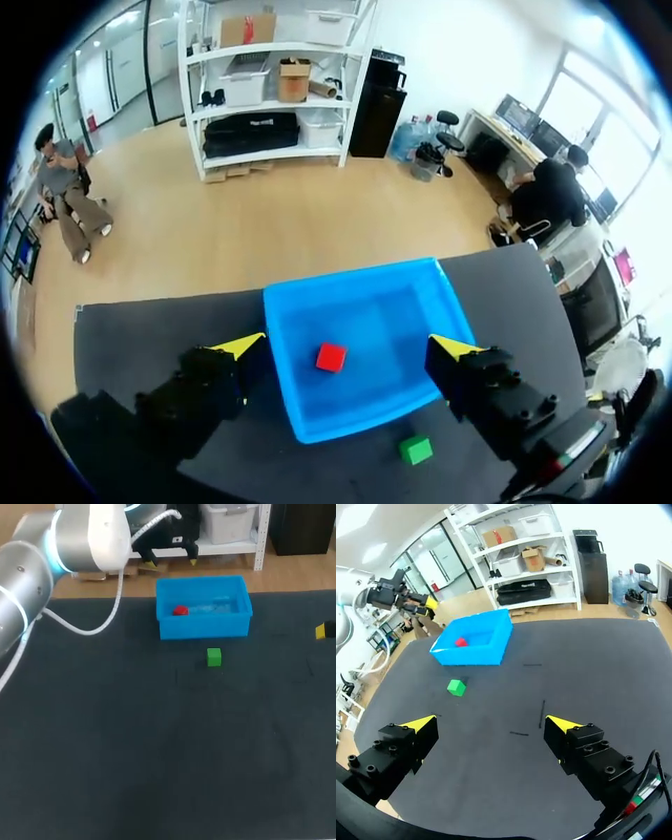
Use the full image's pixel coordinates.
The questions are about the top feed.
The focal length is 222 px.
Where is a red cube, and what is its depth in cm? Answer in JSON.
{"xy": [331, 357], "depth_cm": 22.9}
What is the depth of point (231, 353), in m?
0.078
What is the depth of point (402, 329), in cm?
29.5
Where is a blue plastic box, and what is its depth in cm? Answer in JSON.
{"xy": [363, 404], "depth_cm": 22.9}
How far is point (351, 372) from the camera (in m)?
0.251
